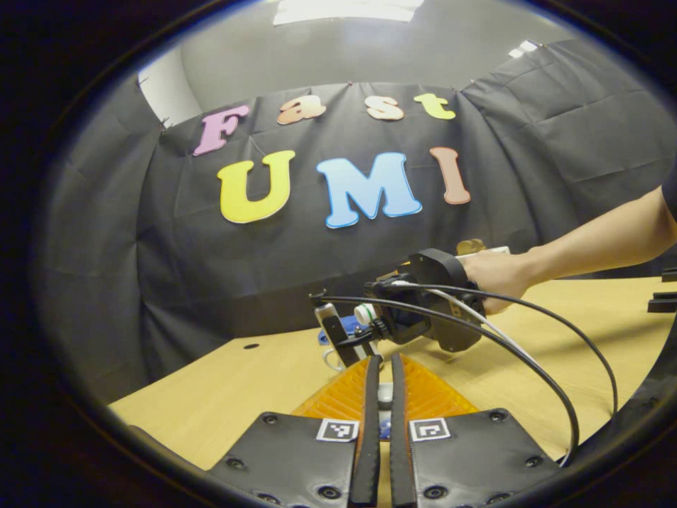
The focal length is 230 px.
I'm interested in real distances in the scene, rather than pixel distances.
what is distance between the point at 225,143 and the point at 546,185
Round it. 1.49 metres
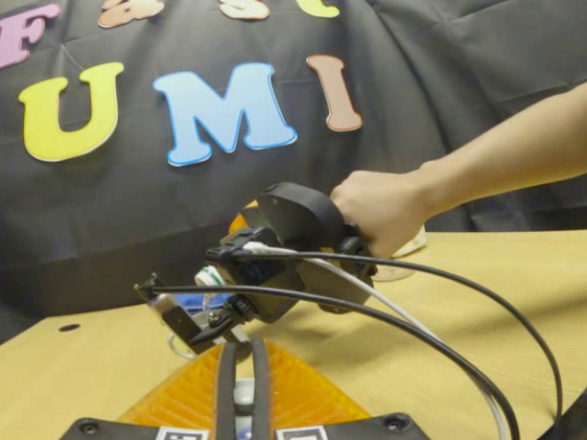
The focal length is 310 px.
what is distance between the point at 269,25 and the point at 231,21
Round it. 0.14 metres
